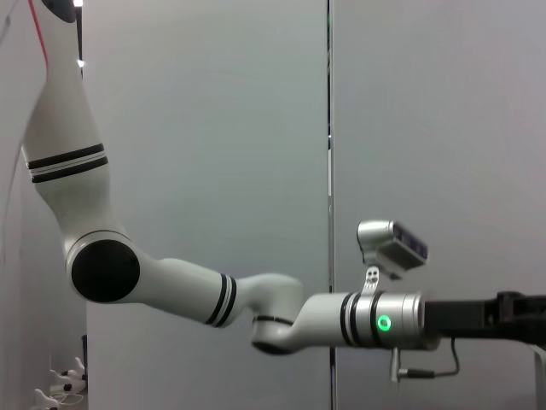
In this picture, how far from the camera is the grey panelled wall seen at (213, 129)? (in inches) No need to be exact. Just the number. 32
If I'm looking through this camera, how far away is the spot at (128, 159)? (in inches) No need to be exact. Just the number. 32
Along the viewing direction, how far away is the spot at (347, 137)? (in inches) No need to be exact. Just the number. 32
